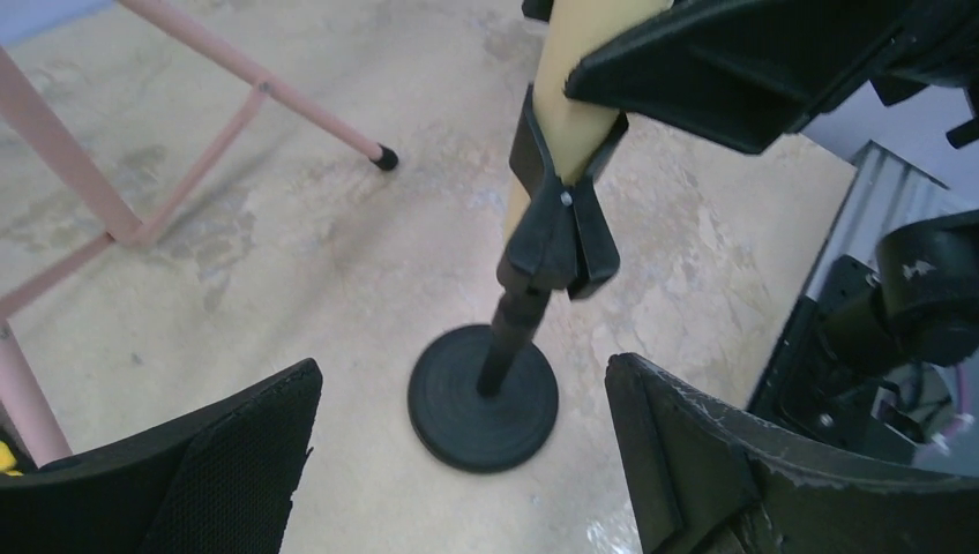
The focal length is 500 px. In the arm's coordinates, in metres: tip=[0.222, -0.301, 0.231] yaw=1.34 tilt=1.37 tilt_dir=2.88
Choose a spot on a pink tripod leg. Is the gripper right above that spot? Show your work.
Pink tripod leg: at (266, 87)
Going straight down, the gripper lands at: (435, 484)
Gap right in the image ~ -0.126 m
Gap up in the image ~ 0.208 m
Image right, in the arm's axes = (cos(yaw), sin(yaw)) = (cos(1.34), sin(1.34)) = (0.229, 0.973)
Image up, in the arm's axes = (-sin(yaw), cos(yaw)) = (-0.973, 0.229)
Move = gap right * image right + gap up * image up = -0.126 * (0.229, 0.973) + 0.208 * (-0.973, 0.229) = (-0.231, -0.075) m
New position = tip + move = (0.222, -0.301) + (-0.231, -0.075) = (-0.009, -0.376) m
Length of the move = sqrt((-0.231)**2 + (-0.075)**2) = 0.243 m
Lined up (within 0.02 m)? 0.243 >= 0.02, so no
